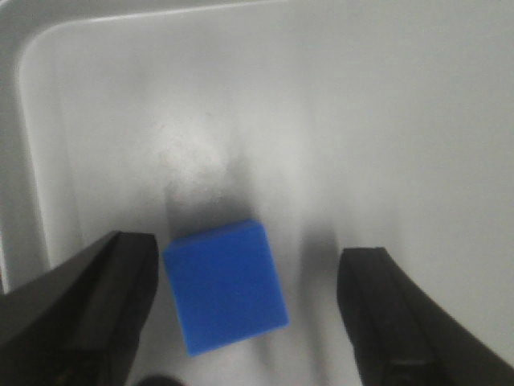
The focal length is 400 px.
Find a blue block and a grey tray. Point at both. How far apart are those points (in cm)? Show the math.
Blue block: pixel (226, 285), depth ≈ 13.1 cm
Grey tray: pixel (32, 121), depth ≈ 16.1 cm
Offset in the image plane ≈ 9.9 cm
Depth offset = 16.1 - 13.1 = 3.0 cm
Total distance = √(offset in the image plane² + depth offset²) = √(9.9² + 3.0²) = 10.3 cm
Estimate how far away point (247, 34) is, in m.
0.158
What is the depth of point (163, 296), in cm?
15.4
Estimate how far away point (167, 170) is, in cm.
15.8
